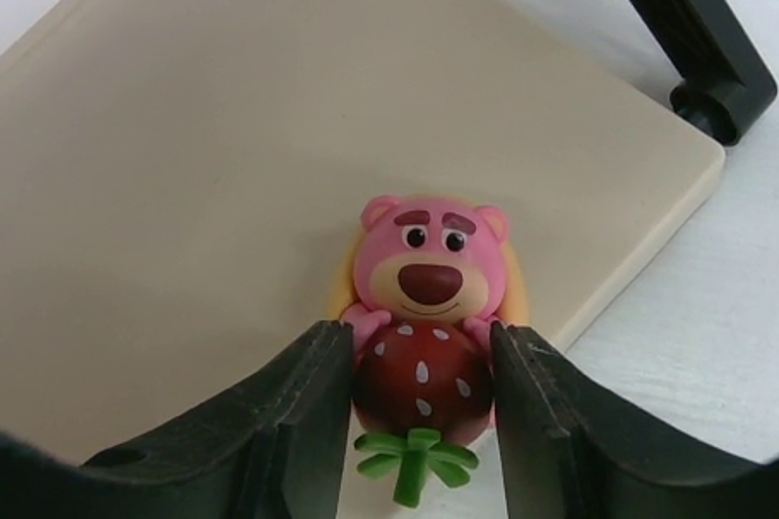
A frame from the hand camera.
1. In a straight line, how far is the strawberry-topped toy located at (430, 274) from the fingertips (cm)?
1.0 cm.
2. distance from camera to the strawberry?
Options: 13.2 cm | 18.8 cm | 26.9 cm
13.2 cm
